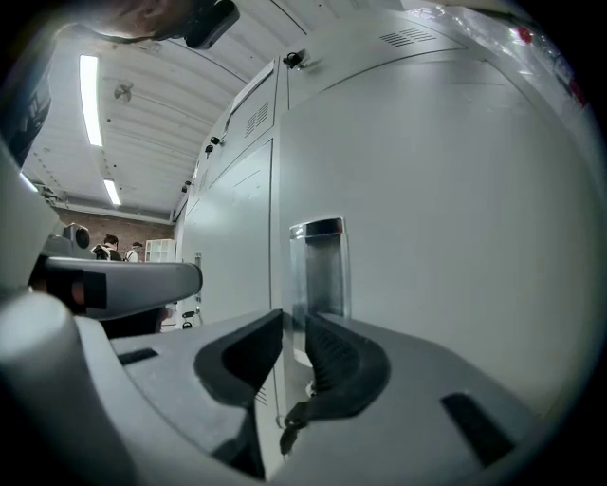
Q: Estimate depth: pixel (215, 319). I need it in inches.
A: About 8.4 in.
Q: Tell me how far into the scene pixel (224, 190) sits, measured from the camera. I need it in inches.
A: Its depth is about 10.0 in.
Q: Can you measure pixel (283, 148) to pixel (215, 319) in inches?
A: I'd say 11.2 in.
Q: Distance, pixel (197, 248) to pixel (167, 231) in inches?
A: The distance is about 195.0 in.
